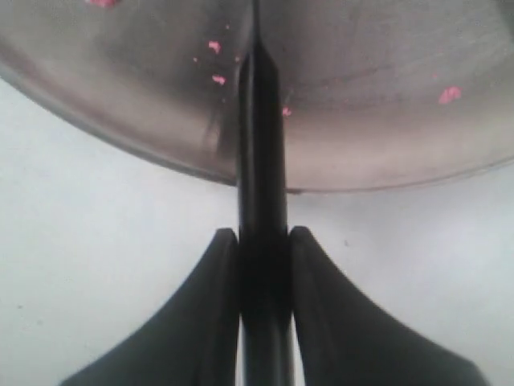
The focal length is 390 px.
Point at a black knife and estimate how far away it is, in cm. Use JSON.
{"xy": [262, 136], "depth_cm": 11.3}
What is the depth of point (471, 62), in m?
0.128
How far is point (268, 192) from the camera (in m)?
0.111
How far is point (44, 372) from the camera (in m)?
0.208
